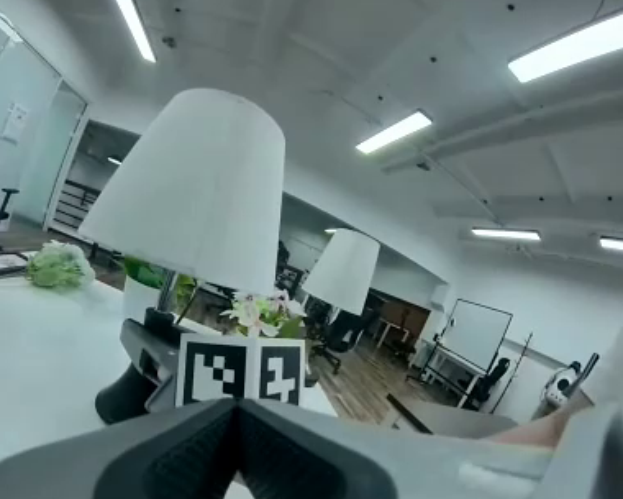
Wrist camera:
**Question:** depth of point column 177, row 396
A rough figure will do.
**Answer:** 0.13 meters.

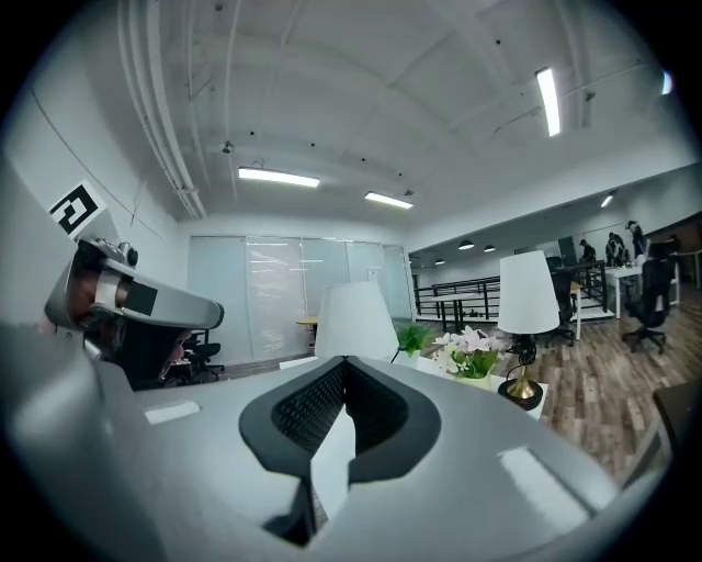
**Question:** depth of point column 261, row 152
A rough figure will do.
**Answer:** 2.24 meters.

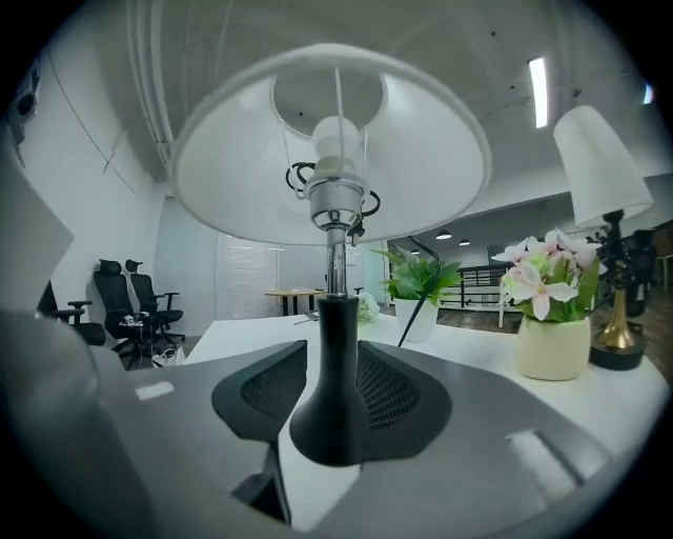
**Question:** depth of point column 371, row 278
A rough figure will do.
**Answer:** 4.18 meters.

